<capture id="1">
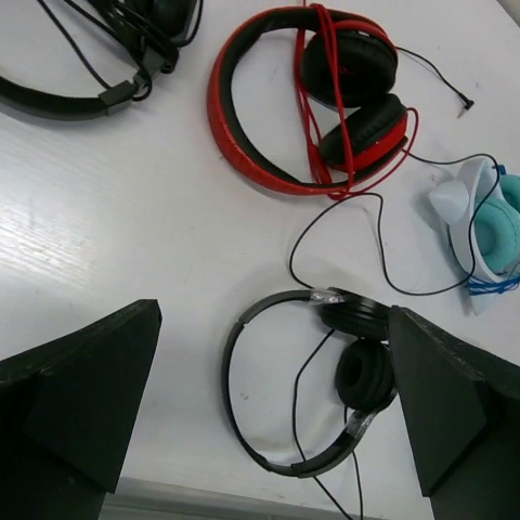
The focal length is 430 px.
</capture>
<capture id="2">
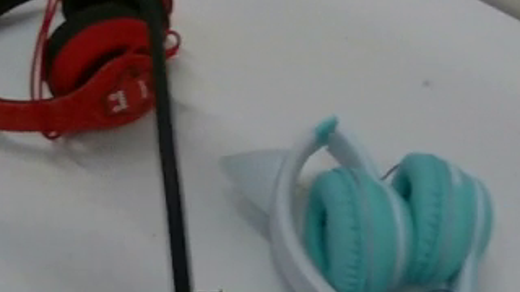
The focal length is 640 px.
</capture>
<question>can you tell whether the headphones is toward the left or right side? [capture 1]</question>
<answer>Right.</answer>
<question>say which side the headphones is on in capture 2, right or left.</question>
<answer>Left.</answer>
